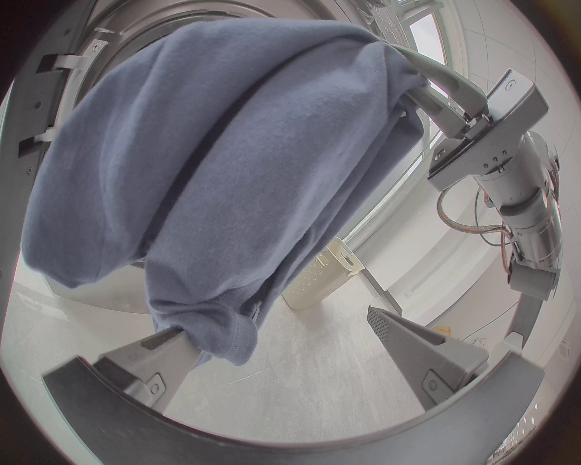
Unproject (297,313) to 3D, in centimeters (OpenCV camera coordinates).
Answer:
(4.0, 40.9, 74.3)

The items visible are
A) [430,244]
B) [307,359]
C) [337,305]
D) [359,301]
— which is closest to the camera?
[307,359]

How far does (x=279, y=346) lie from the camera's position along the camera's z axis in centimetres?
52.7

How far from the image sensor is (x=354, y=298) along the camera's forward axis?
134.8 cm

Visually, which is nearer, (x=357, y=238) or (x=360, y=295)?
(x=360, y=295)

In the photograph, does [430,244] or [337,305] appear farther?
[430,244]

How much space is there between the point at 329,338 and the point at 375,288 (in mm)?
1704

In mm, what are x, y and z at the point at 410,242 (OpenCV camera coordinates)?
(1645, 135, 1823)

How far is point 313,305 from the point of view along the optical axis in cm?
85.4

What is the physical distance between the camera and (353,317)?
106.5 centimetres

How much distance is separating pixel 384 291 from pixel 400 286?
0.251m

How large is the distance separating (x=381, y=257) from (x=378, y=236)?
29.7 centimetres

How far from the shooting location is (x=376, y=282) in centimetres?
204.6

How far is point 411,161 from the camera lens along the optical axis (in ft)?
5.575

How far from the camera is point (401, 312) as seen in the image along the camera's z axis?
1833 millimetres

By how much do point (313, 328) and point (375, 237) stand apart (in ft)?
5.835

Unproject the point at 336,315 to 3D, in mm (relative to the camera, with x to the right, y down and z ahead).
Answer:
(313, 555, 954)

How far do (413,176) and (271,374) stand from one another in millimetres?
2522

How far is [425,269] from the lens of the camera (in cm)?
178.6

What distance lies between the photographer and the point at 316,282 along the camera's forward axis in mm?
658

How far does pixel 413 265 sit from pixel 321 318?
1.813 meters

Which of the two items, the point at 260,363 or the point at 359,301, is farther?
the point at 359,301

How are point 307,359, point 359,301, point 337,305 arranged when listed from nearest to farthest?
point 307,359 < point 337,305 < point 359,301
